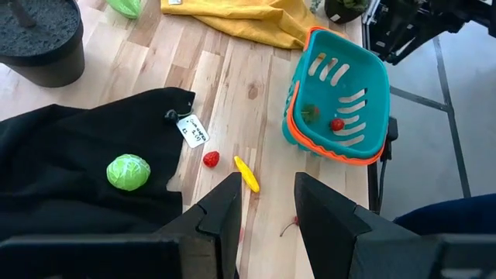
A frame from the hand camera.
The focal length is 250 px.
1. Leave the leftmost of the two items and take the other. Which one gets taken, the lime-green ball or the red berry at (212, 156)?
The red berry.
2. In an unmirrored copy of the camera image, which side of the lime-green ball would the red berry appear on: right or left?
Right.
3. Measuring sideways from the black cloth at (63, 142), which edge of the frame, right or left, could a ruler reach only in the longest distance?
Right.
